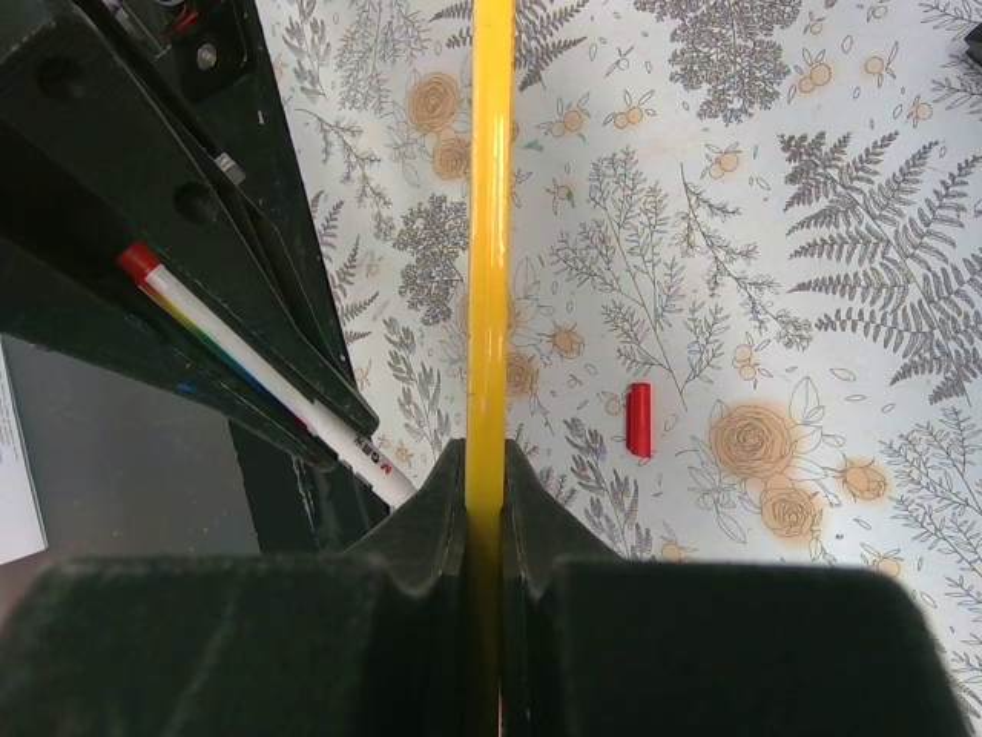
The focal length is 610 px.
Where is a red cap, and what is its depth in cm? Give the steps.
Pixel: (639, 419)
Opposite edges: (637, 382), (639, 456)
Apparent size = sqrt((639 - 637)^2 + (456 - 382)^2) = 74 px
Real size: about 4.2 cm
Depth = focal length * real size / apparent size = 610 * 4.2 / 74 = 34.6 cm
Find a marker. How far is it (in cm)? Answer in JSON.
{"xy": [261, 384], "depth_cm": 16.1}
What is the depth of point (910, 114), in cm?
29.6
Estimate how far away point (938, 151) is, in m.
0.292
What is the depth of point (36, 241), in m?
0.125
